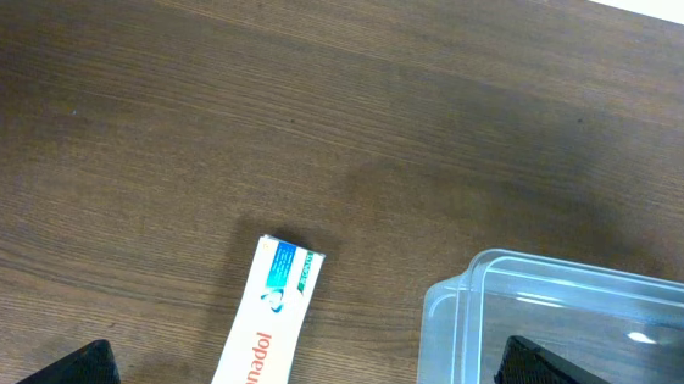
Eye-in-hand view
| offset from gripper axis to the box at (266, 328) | left by 3.2 centimetres; down by 12.0 centimetres |
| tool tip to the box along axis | 14.7 centimetres |
